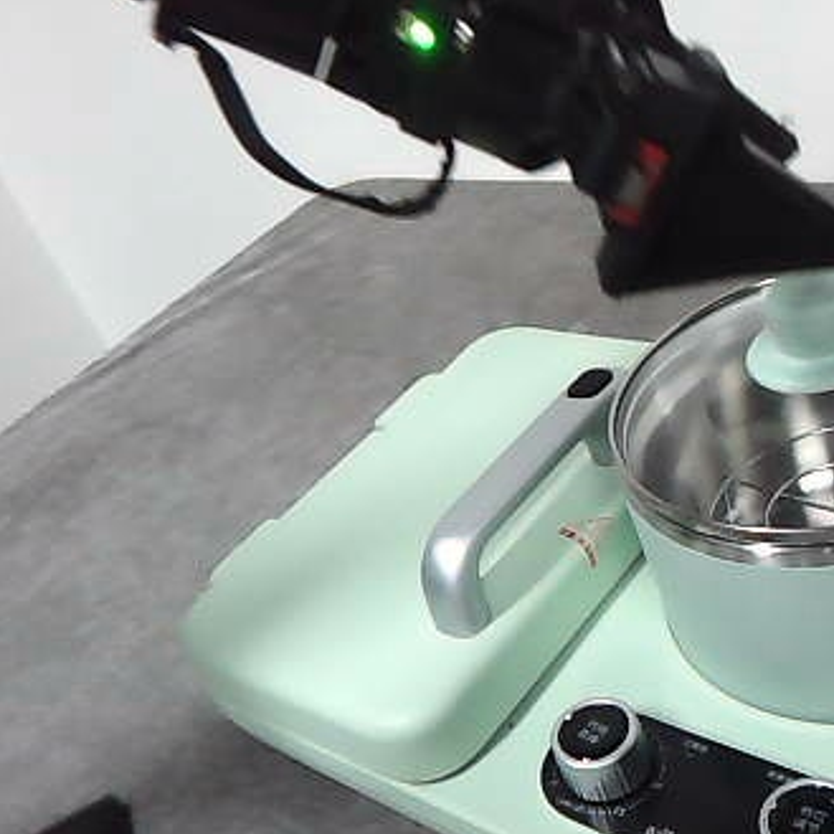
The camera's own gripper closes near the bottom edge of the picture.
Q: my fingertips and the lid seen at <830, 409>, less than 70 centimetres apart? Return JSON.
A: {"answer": true}
